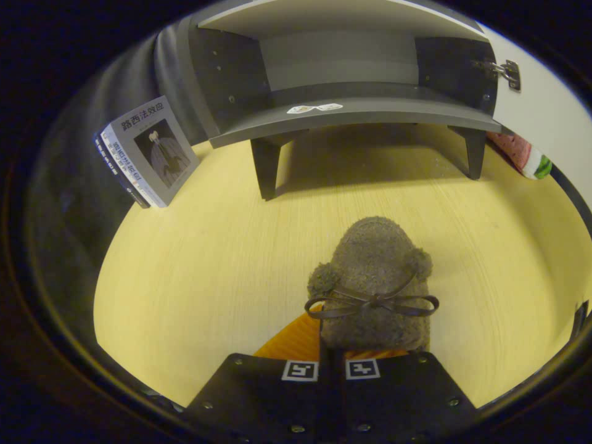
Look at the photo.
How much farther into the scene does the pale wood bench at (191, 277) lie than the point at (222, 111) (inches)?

1.7 in

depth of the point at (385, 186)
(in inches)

9.9 in

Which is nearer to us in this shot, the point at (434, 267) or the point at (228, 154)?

The point at (434, 267)

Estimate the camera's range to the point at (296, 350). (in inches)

3.4 in

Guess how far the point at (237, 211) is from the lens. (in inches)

11.3 in

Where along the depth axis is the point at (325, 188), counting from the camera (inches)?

10.8 in

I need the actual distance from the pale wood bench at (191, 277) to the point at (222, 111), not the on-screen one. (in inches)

9.0 in

